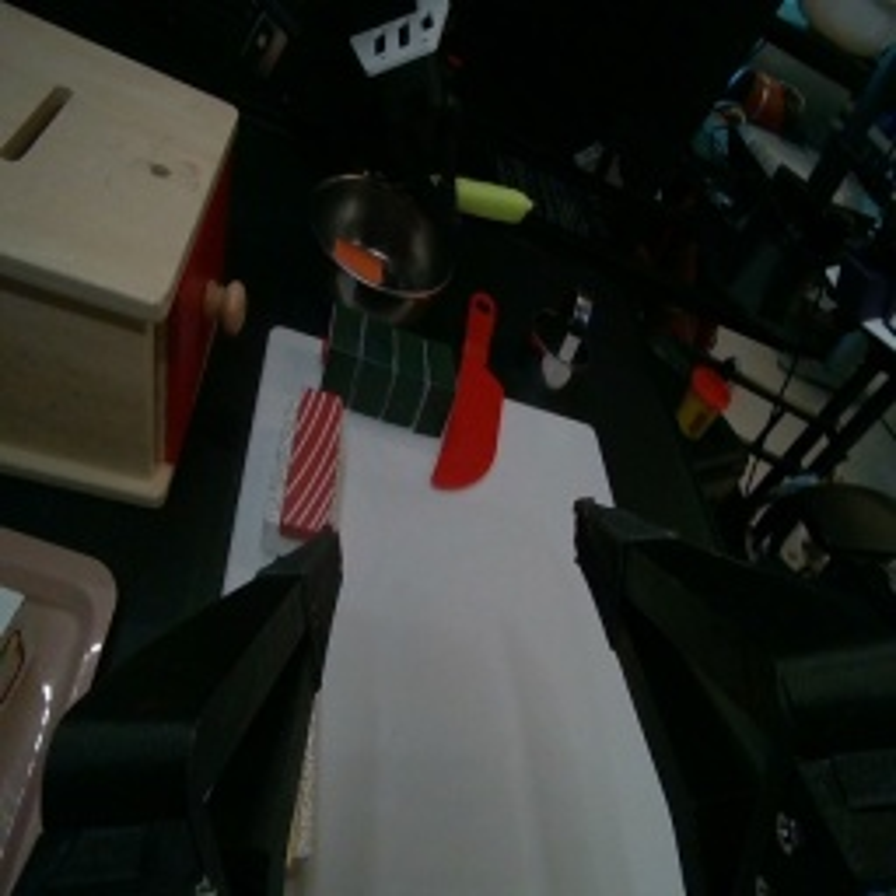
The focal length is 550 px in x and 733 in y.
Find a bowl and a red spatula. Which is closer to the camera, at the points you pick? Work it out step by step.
Bowl: at (390, 257), depth ~ 46.3 cm
Red spatula: at (467, 453), depth ~ 39.1 cm
Comparison: 39.1 < 46.3
Closer to the camera: red spatula
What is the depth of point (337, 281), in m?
0.39
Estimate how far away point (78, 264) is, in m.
0.22
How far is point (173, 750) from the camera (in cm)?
7.0
